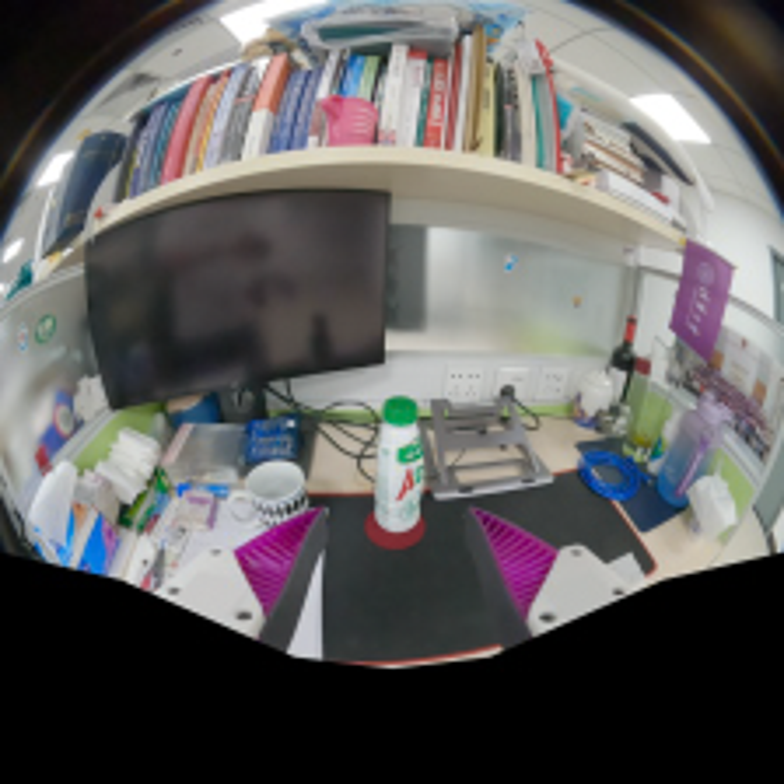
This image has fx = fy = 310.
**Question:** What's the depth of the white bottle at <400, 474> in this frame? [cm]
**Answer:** ~35.9 centimetres

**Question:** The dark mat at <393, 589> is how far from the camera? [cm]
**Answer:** ~32.3 centimetres

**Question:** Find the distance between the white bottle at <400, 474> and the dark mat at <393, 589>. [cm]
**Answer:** ~15.3 centimetres

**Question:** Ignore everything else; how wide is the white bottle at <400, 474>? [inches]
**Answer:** ~2.0 inches

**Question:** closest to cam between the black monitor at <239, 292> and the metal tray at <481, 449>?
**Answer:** The black monitor

